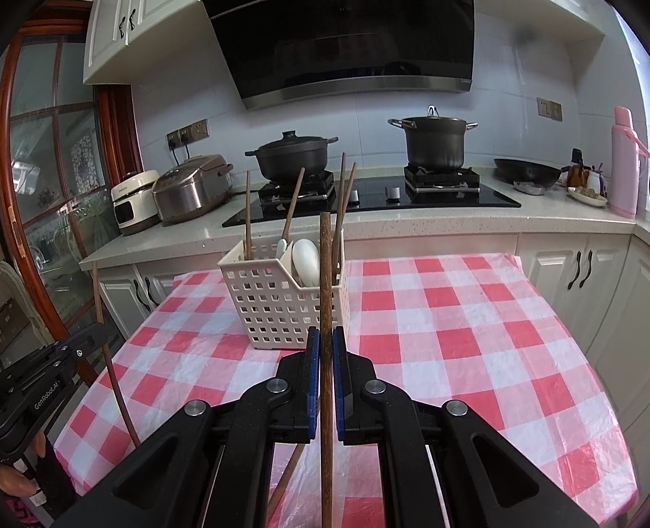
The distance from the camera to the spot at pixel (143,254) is 657 mm.
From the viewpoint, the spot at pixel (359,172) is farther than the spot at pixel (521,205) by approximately 494 mm.
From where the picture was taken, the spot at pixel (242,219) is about 669 mm away.
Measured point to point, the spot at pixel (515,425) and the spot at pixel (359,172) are 1009 mm apart.
